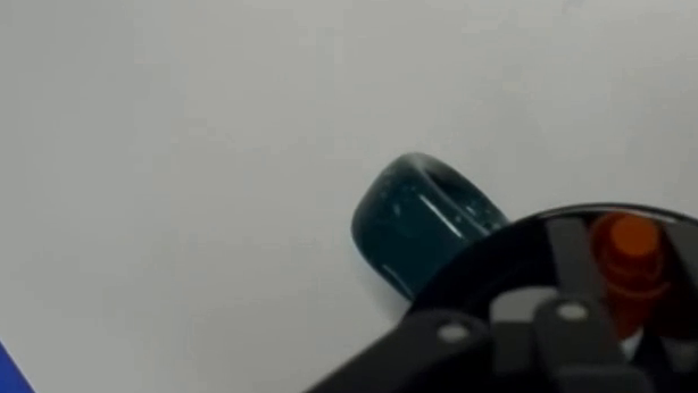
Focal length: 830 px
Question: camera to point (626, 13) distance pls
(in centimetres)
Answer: about 25 centimeters

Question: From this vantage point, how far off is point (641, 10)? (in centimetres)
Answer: about 25 centimeters

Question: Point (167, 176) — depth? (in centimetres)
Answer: about 30 centimeters

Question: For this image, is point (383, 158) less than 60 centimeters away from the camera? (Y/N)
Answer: Y

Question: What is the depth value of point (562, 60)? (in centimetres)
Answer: about 26 centimeters

